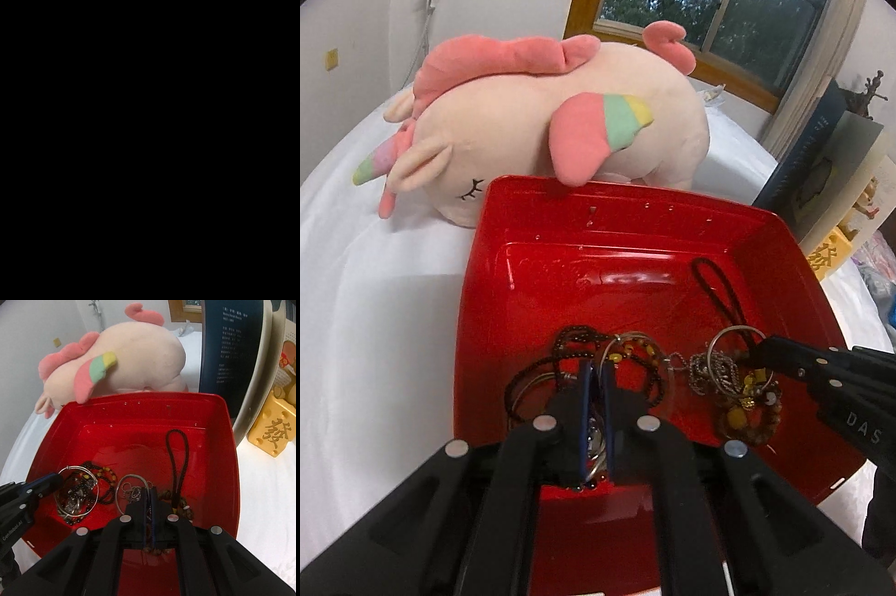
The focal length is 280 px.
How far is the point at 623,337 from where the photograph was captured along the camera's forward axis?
0.189 meters

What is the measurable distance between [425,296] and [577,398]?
0.155 metres

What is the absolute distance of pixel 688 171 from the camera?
242 millimetres

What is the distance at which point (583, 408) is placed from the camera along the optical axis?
8.3 centimetres

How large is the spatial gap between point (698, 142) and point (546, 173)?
14.9 centimetres

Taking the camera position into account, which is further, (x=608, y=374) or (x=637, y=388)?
(x=637, y=388)

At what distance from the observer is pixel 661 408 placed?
0.568ft

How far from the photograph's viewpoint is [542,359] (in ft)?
0.545

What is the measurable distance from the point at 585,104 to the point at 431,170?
0.105 meters

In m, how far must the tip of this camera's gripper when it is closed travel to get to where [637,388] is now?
0.060

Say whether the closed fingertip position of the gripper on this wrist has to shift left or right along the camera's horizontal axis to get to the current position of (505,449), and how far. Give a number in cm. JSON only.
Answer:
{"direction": "left", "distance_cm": 2.2}

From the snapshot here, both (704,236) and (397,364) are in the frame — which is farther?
(704,236)

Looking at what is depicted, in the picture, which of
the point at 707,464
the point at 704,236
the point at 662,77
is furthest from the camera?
the point at 704,236

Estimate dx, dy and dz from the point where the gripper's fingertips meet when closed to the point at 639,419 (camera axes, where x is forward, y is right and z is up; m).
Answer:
(-0.054, 0.014, 0.001)

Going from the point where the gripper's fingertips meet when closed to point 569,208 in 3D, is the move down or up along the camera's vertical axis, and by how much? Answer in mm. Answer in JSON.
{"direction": "up", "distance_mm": 102}

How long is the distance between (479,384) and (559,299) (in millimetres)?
95

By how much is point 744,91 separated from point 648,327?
1.958 metres

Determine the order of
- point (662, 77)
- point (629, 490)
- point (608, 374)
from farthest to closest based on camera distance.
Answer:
point (662, 77)
point (629, 490)
point (608, 374)

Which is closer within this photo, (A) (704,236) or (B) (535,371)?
(B) (535,371)

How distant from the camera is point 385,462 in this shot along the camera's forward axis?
0.371ft

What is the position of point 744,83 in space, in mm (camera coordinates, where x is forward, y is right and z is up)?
(1218, 937, 1376)

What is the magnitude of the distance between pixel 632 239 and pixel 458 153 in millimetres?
151

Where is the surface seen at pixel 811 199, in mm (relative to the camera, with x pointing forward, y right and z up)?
(196, 202, 94)

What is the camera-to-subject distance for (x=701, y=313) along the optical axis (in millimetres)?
224

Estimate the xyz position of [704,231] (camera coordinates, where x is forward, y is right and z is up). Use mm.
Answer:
(234, 95, 60)

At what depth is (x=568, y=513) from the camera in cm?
12.6

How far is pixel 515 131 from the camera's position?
0.483 feet
